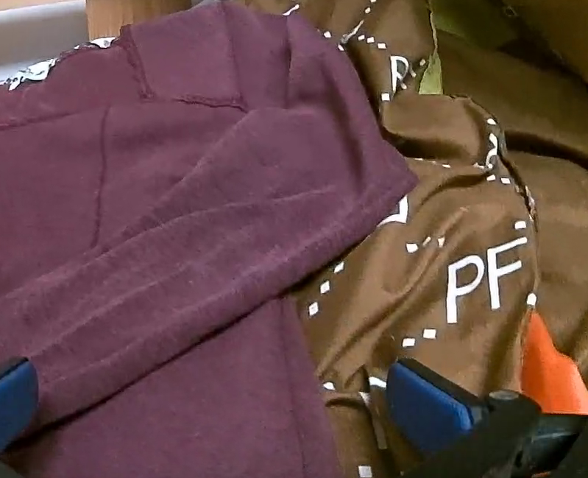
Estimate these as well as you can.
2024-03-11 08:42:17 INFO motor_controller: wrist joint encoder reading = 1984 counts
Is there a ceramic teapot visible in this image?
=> No, there is no ceramic teapot visible in the image.
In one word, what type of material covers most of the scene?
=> Fabric
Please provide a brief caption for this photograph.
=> Folded clothing beside printed fabric
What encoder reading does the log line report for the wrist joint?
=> The log line reports an encoder reading of 1984 counts.
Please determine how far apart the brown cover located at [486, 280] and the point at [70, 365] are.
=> 15.6 centimetres
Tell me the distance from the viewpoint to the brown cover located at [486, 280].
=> 18.5 centimetres
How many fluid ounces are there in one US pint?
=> 16 fluid ounces
